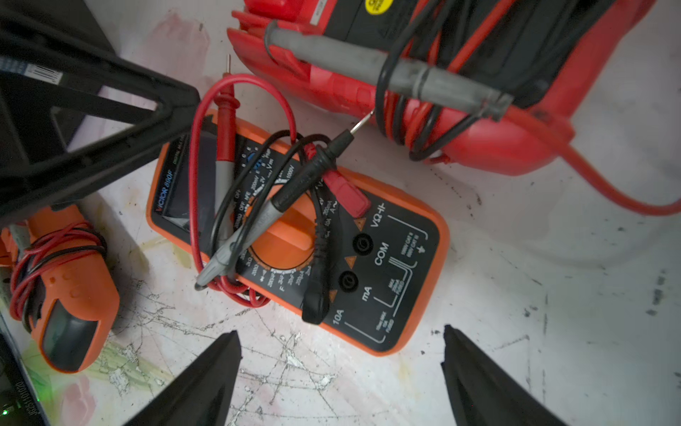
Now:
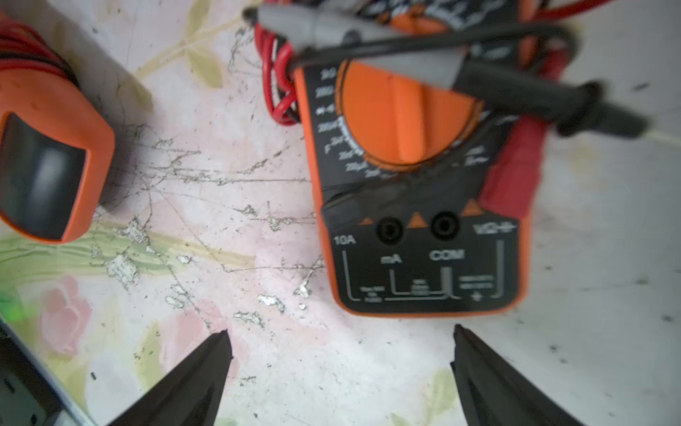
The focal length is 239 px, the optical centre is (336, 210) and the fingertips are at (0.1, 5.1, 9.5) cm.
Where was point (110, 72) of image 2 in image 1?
[126, 241]
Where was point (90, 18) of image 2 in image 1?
[119, 205]
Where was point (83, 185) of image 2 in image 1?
[94, 340]
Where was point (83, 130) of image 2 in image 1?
[98, 305]
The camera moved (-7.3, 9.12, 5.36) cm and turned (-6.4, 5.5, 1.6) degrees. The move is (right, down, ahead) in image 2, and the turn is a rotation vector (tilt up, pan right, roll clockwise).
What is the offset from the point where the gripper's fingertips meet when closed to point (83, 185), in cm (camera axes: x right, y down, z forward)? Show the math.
In image 1: (94, 340)
Lens distortion: small, but non-square pixels can throw off triangulation
Depth by eye ≈ 12.5 cm
Right of the camera = (x - centre x) · depth / focal length = (83 - 336) · 12.5 / 239 = -13.2 cm
Down from the camera = (y - centre y) · depth / focal length = (185 - 210) · 12.5 / 239 = -1.3 cm
From the fingertips = (right, down, depth) - fingertips = (-13.2, -1.3, 12.5) - (0.1, 5.1, 9.5) = (-13.3, -6.4, 3.0) cm
Between the fingers? no
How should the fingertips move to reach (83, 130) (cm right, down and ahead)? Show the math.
In image 1: (98, 305)
Lens distortion: small
With the camera's turn undone = (98, 305) rotated by (6.4, -5.5, -1.6) degrees = (62, 291)
Disparity in y = 291 - 130 = 161 px
Pixels from centre = 291 - 210 = 81 px
Depth = (focal length · move down - pixels from centre · move ahead) / disparity = (239 · 9.12 - 81 · 5.36) / 161 = (2179.68 - 434.16) / 161 = 1745.52 / 161 = 10.8 cm
Right of the camera ≈ -11.5 cm
Down from the camera ≈ -3.4 cm
From the fingertips = (right, down, depth) - fingertips = (-11.5, -3.4, 10.8) - (0.1, 5.1, 9.5) = (-11.6, -8.5, 1.3) cm
Between the fingers? no
